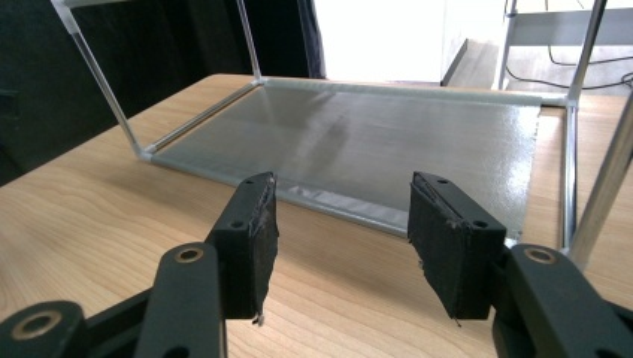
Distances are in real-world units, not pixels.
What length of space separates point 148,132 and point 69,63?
87.2 cm

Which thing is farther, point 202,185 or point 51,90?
point 51,90

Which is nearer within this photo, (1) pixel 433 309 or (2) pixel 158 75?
(1) pixel 433 309

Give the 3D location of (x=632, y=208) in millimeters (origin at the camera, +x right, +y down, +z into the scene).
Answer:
(244, 23, 249)

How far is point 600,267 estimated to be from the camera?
21.6 centimetres

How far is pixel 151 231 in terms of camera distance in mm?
323

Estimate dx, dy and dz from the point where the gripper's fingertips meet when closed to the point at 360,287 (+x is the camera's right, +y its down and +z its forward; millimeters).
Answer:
(24, 72, 123)

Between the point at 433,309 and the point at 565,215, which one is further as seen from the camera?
the point at 565,215

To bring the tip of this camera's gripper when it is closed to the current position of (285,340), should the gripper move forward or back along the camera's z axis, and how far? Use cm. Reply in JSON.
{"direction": "forward", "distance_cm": 10.1}

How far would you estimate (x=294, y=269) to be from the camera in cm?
25.8

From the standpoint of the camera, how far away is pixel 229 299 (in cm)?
7.4

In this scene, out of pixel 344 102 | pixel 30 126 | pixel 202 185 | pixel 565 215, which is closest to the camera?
pixel 565 215

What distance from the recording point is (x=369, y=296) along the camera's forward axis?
228 mm

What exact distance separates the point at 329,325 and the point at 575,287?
0.18 meters

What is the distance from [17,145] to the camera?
1.03 m

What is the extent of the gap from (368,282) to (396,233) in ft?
0.17

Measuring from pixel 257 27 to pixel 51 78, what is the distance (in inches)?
38.58

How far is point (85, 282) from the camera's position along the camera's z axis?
0.931ft

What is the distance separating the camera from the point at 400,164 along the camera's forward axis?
0.34 metres

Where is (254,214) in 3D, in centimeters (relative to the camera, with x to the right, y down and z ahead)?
(-1.5, 0.8, 7.7)

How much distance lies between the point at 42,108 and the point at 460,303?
1387 mm

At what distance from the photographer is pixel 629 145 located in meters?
0.15

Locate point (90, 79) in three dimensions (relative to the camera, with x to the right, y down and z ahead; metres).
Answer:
(-0.813, -0.356, 1.160)

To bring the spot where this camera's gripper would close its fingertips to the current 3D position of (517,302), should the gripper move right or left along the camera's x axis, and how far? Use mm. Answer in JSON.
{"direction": "right", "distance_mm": 29}

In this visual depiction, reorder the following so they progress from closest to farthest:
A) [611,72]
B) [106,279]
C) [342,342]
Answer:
[342,342] < [106,279] < [611,72]

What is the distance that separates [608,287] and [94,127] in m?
1.45

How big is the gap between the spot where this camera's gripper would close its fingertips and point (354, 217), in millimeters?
177
